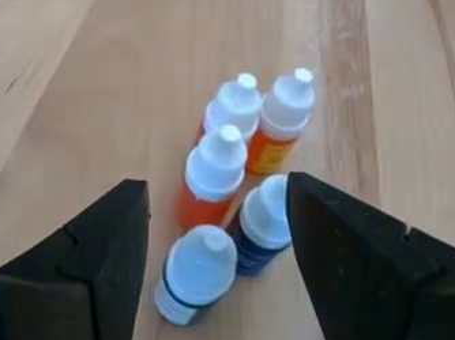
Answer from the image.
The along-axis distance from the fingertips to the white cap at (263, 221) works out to 8mm.
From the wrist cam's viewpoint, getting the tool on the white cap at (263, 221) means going down.
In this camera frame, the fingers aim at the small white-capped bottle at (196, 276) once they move down.
